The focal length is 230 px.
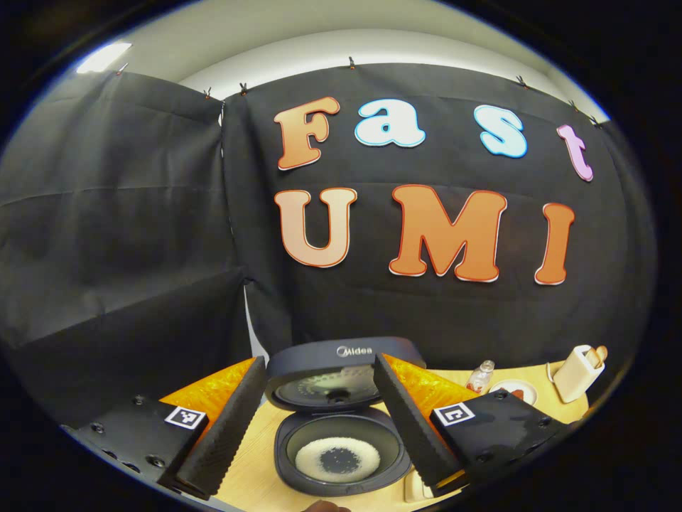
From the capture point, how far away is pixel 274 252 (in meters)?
1.04

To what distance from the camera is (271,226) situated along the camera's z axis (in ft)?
3.38

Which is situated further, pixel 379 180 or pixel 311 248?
pixel 311 248

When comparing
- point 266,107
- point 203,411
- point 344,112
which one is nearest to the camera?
point 203,411

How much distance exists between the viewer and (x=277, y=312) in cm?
109.4

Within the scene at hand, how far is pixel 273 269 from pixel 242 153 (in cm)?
69.5

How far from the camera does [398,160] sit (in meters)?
0.72

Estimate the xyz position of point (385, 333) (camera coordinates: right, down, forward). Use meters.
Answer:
(0.173, 0.327, 0.801)

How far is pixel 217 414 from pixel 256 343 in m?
1.29

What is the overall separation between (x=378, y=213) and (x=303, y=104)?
2.278 ft

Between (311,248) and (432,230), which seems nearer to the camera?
(432,230)

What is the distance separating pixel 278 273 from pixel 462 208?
0.85 m

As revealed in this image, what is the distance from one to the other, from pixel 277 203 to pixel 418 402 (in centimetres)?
98.3

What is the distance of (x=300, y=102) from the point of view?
828mm

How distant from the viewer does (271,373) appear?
230 millimetres

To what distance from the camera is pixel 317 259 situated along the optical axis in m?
0.89

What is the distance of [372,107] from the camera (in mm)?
716

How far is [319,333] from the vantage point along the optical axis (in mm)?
928

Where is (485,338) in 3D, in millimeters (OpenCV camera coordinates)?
(538, 335, 659)

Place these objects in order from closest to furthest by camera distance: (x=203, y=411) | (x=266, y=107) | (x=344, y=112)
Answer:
(x=203, y=411)
(x=344, y=112)
(x=266, y=107)

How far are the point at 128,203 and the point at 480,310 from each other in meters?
1.24

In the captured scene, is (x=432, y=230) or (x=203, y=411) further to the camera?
(x=432, y=230)

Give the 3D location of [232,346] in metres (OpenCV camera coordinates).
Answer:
(-0.532, 0.521, 0.963)
